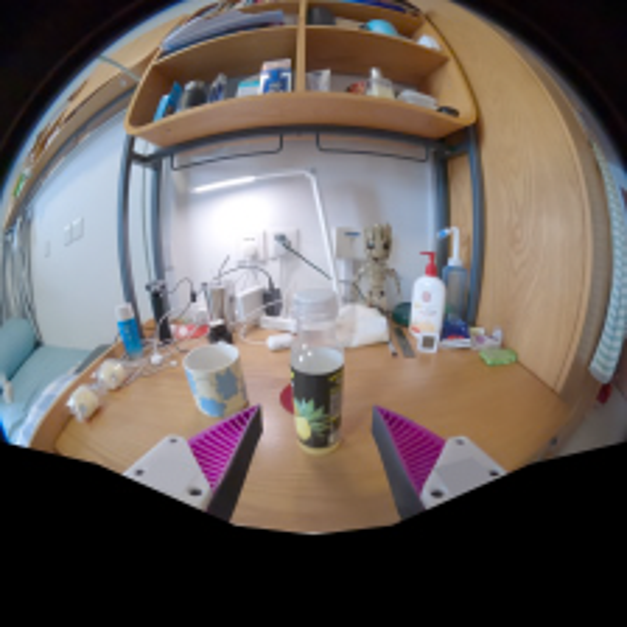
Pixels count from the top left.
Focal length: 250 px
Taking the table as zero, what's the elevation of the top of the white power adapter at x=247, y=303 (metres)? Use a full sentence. Measured up from the table, the highest point of the white power adapter at x=247, y=303 is at 0.096 meters.
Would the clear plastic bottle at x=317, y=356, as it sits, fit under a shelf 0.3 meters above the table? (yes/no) yes
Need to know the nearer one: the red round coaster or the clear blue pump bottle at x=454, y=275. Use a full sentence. In this photo, of the red round coaster and the clear blue pump bottle at x=454, y=275, the one closer to the camera is the red round coaster.
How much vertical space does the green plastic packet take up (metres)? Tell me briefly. The green plastic packet rises 0.016 meters from the table.
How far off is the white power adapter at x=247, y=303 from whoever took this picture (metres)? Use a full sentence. Seen from the camera, the white power adapter at x=247, y=303 lies at a depth of 0.568 meters.
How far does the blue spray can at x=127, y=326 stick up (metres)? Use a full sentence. The blue spray can at x=127, y=326 rises 0.126 meters from the table.
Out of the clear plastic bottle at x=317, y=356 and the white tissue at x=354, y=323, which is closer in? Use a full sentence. Between the clear plastic bottle at x=317, y=356 and the white tissue at x=354, y=323, the one more in the foreground is the clear plastic bottle.
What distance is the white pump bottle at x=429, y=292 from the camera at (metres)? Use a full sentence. Relative to the camera, the white pump bottle at x=429, y=292 sits at a depth of 0.474 meters.
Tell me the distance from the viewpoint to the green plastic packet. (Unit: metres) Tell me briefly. The depth of the green plastic packet is 0.387 meters.
